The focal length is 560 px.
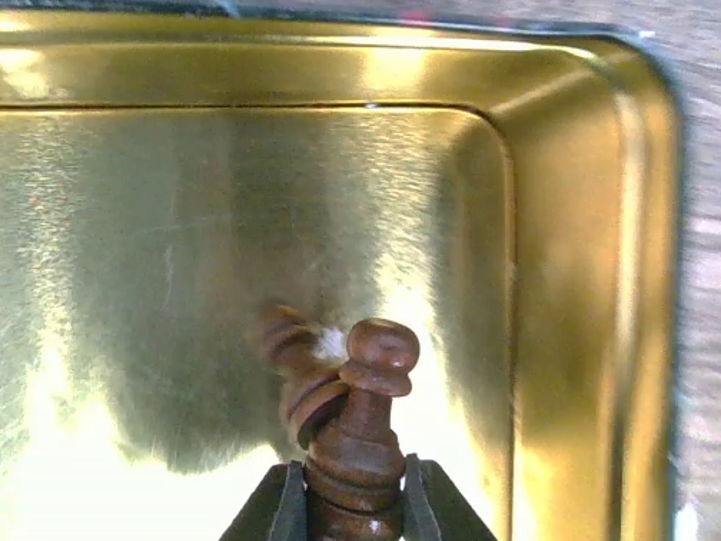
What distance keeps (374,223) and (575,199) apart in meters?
0.042

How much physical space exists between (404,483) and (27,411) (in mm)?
77

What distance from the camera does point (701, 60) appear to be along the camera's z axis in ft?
0.431

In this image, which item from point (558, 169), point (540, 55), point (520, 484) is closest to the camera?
point (540, 55)

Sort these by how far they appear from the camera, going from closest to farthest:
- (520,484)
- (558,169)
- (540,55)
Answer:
(540,55) → (558,169) → (520,484)

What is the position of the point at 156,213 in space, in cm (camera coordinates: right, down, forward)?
(-4.1, -1.1, 11.2)

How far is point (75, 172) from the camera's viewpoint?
0.355ft

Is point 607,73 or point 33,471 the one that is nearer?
point 607,73

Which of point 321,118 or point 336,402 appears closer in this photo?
point 336,402

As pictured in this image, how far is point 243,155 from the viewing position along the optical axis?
0.113m

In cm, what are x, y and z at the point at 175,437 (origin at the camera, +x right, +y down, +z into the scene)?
(-3.9, 3.5, 11.5)

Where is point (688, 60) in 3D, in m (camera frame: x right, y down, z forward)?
(0.076, -0.048, 0.131)

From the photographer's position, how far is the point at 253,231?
115mm

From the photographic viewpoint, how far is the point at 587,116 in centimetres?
8.4

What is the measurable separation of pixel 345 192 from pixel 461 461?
6.6 cm

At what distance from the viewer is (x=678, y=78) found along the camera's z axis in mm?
131

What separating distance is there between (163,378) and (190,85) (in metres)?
0.058

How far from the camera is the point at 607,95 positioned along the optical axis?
77 mm

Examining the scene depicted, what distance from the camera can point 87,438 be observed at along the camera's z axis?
111 mm

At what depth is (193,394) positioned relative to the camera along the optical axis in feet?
0.378

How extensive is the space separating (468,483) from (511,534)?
17 millimetres

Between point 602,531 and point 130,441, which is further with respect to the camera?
point 130,441

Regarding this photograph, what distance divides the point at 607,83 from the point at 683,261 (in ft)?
0.084
